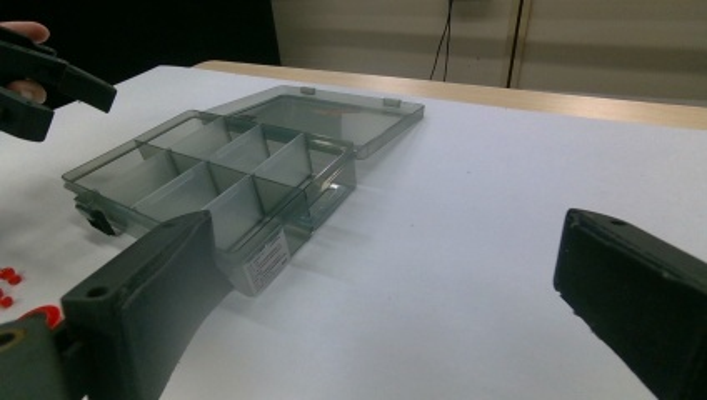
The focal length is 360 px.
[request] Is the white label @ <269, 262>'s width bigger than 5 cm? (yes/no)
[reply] no
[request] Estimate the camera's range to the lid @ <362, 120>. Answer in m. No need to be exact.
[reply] The depth is 0.38 m.
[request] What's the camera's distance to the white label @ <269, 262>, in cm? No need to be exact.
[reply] Estimated at 22 cm.
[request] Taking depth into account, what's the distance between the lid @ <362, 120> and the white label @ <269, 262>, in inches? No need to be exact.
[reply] 8 in or so.
